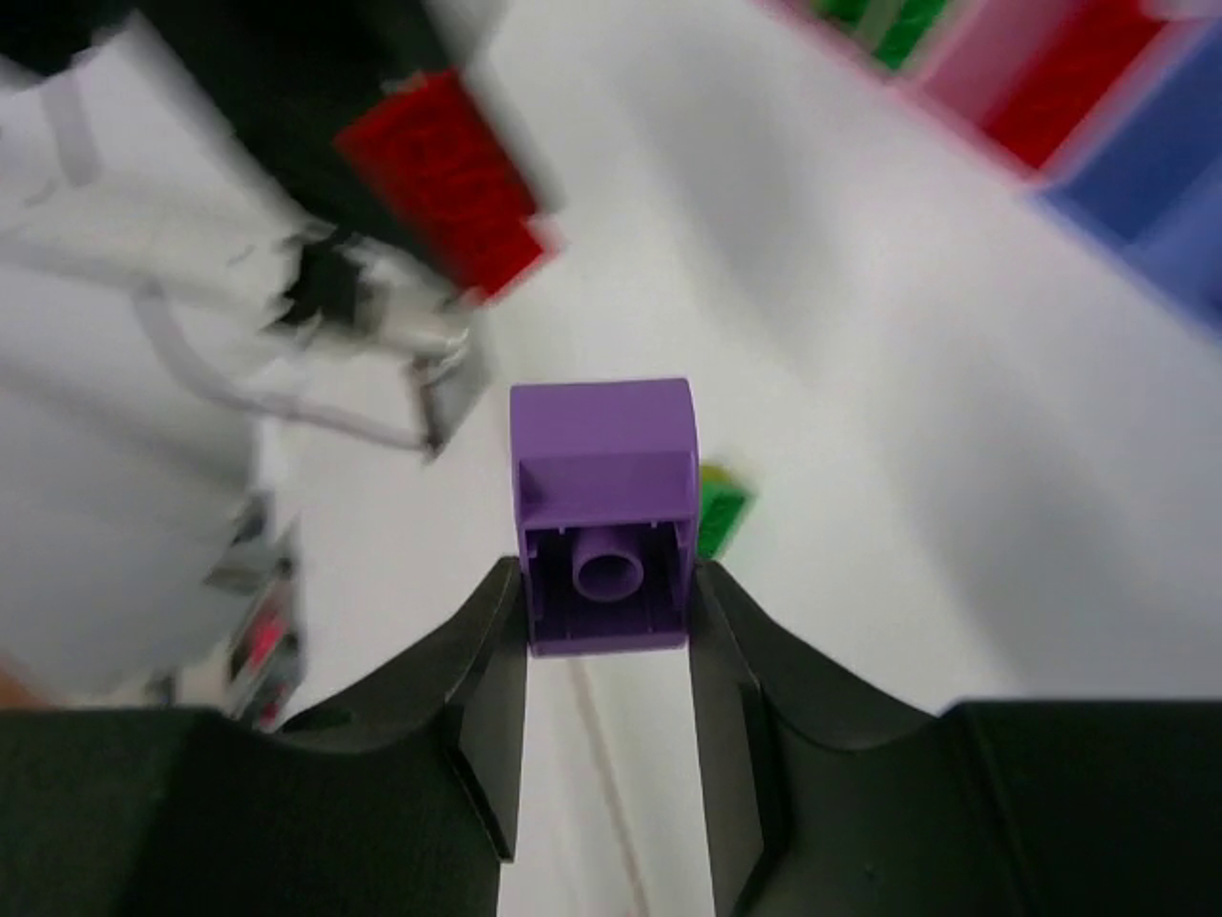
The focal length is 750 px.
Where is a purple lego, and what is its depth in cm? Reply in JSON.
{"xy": [604, 449], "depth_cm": 12.6}
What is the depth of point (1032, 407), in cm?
29.5
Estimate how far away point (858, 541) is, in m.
0.35
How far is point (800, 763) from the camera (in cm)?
6.1
